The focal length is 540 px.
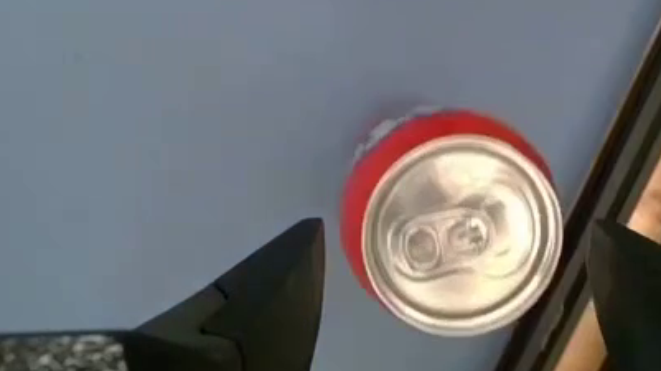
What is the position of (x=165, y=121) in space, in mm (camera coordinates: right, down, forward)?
(-74, -30, 258)

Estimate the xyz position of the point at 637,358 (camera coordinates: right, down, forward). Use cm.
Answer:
(4.9, 2.8, 8.0)

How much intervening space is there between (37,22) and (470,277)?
22.0 centimetres

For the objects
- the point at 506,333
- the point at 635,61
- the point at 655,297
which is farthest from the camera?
the point at 506,333

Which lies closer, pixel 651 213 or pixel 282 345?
pixel 282 345

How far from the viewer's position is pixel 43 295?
27.5cm

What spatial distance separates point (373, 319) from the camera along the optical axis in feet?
0.897

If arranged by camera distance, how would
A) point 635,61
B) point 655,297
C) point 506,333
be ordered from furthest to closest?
point 506,333 > point 635,61 > point 655,297

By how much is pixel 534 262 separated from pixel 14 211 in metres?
0.235

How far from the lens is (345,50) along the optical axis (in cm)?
24.8

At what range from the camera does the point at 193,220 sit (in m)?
0.266

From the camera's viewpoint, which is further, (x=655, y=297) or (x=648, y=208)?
(x=648, y=208)

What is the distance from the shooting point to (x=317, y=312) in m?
0.098

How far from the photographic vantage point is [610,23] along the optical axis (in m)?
0.239

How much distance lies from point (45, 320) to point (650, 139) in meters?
0.301

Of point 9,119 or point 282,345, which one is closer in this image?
point 282,345

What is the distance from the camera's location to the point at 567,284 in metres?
0.247

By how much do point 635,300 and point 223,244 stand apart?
21.3 centimetres

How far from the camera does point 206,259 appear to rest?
0.270 metres

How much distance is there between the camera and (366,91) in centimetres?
25.1

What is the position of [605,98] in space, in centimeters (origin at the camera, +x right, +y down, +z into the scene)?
(13.7, -4.3, 24.6)

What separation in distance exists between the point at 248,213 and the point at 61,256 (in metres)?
0.088
